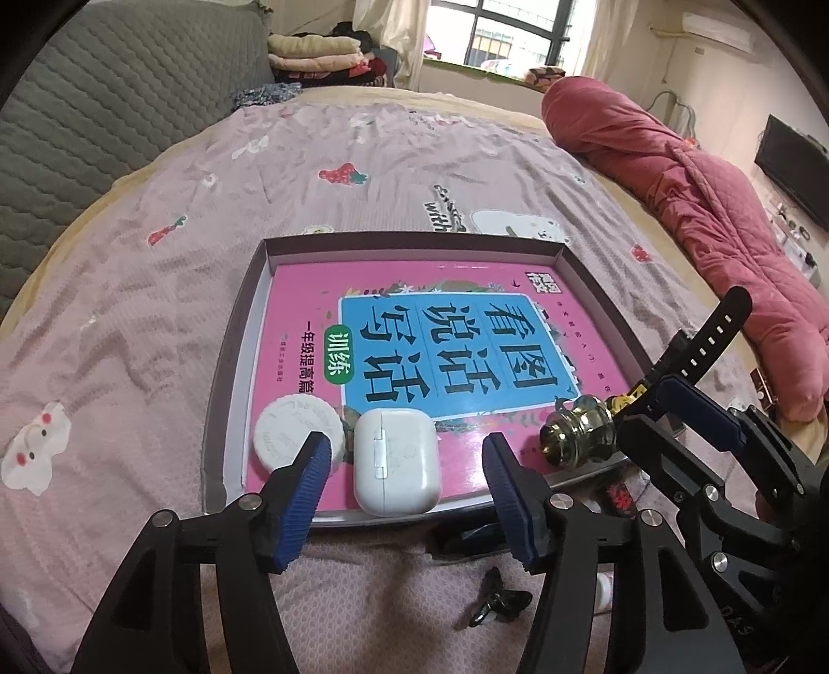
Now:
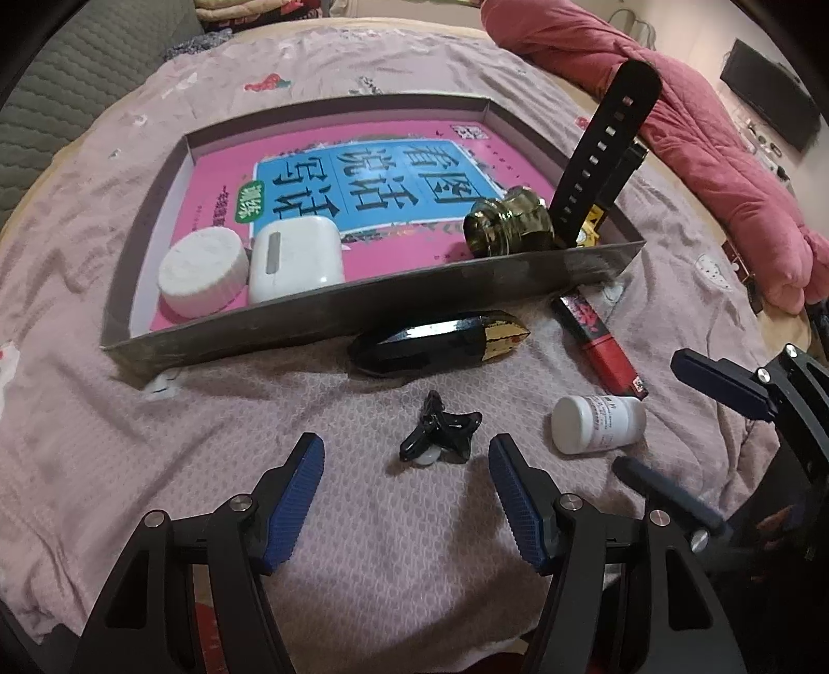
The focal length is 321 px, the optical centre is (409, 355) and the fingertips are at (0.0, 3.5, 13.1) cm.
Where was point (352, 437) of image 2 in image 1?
[428, 600]
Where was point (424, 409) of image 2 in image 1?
[486, 582]
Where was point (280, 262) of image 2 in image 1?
[389, 467]
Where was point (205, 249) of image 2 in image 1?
[303, 423]
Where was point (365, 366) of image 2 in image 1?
[449, 554]
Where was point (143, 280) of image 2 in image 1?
[230, 426]
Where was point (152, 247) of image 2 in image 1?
[236, 386]
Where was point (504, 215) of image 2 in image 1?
[577, 430]
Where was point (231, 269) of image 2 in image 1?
[334, 457]
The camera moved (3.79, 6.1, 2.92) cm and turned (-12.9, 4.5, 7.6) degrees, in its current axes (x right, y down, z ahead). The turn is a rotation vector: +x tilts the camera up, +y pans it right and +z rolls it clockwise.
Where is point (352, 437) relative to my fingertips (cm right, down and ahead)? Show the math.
Match in image 1: (428, 600)
Lens distortion: too large to triangulate
Depth ≈ 12.7 cm
Right of the camera ≈ -2.4 cm
Down from the camera ≈ 3.3 cm
Offset = (right, down, depth) - fingertips = (-2.4, 3.3, 12.7) - (0.0, 3.5, 13.1) = (-2.4, -0.2, -0.4) cm
Is that point where the fingertips would close? maybe
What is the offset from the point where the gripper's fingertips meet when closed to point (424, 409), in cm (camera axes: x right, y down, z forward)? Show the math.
Match in image 1: (486, 582)
Lens distortion: too large to triangulate
Depth ≈ 13.8 cm
Right of the camera = (x - centre x) · depth / focal length = (424 - 409) · 13.8 / 321 = 0.6 cm
Down from the camera = (y - centre y) · depth / focal length = (409 - 355) · 13.8 / 321 = 2.3 cm
Offset = (right, down, depth) - fingertips = (0.6, 2.3, 13.8) - (0.0, 3.5, 13.1) = (0.6, -1.2, 0.7) cm
Is that point where the fingertips would close? maybe
